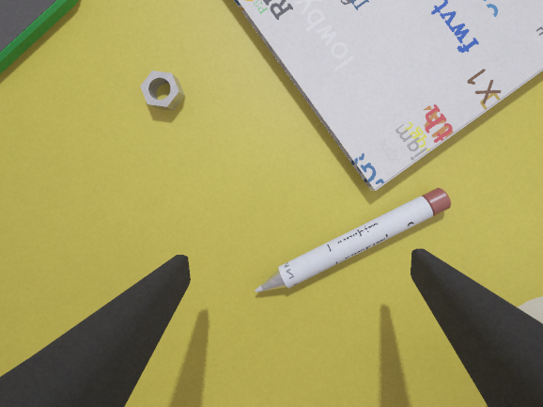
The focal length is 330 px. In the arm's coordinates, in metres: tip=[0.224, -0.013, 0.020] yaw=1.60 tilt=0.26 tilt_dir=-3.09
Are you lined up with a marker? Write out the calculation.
Marker: at (358, 240)
Spot straight below the gripper: (300, 244)
Gap right in the image ≈ 0.026 m
Gap up in the image ≈ 0.003 m
Image right, in the arm's axes = (cos(yaw), sin(yaw)) = (cos(1.60), sin(1.60)) = (-0.029, 1.000)
Image up, in the arm's axes = (-sin(yaw), cos(yaw)) = (-1.000, -0.029)
Move = gap right · image right + gap up · image up = 0.026 · (-0.029, 1.000) + 0.003 · (-1.000, -0.029) = (-0.004, 0.026) m
Target = tip + move = (0.224, -0.013) + (-0.004, 0.026) = (0.220, 0.013) m
Length of the move = √((-0.004)² + 0.026²) = 0.026 m
Lined up (within 0.02 m)? 0.026 ≥ 0.02, so no
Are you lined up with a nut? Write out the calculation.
Nut: at (154, 86)
Spot straight below the gripper: (300, 244)
Gap right in the image ≈ -0.069 m
Gap up in the image ≈ 0.079 m
Image right, in the arm's axes = (cos(yaw), sin(yaw)) = (cos(1.60), sin(1.60)) = (-0.029, 1.000)
Image up, in the arm's axes = (-sin(yaw), cos(yaw)) = (-1.000, -0.029)
Move = gap right · image right + gap up · image up = -0.069 · (-0.029, 1.000) + 0.079 · (-1.000, -0.029) = (-0.077, -0.071) m
Target = tip + move = (0.224, -0.013) + (-0.077, -0.071) = (0.147, -0.084) m
Length of the move = √((-0.077)² + (-0.071)²) = 0.105 m
Lined up (within 0.02 m)? 0.105 ≥ 0.02, so no
